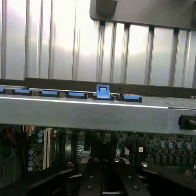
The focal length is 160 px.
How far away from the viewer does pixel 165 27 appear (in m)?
0.261

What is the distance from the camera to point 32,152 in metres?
0.247

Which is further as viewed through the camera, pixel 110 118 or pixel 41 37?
pixel 41 37

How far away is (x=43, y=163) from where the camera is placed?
0.242m

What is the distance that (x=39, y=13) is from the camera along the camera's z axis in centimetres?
25.7

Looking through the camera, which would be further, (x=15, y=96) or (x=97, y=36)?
(x=97, y=36)

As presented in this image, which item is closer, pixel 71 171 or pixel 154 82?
pixel 71 171

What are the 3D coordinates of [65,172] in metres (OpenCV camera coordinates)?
(-0.019, 0.043, 0.092)

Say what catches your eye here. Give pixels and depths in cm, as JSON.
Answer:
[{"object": "motherboard", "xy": [146, 144], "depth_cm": 25.4}]

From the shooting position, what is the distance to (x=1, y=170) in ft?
0.640

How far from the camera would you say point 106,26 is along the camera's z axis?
0.260m

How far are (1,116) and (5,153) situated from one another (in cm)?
13.3

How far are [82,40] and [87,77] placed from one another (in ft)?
0.197

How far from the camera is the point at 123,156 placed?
0.249 m

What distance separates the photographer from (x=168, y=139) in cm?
25.4

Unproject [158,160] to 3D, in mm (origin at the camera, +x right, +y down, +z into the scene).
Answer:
(95, 98, 252)

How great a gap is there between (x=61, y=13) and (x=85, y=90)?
132 mm

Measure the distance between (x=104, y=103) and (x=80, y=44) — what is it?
0.189 m
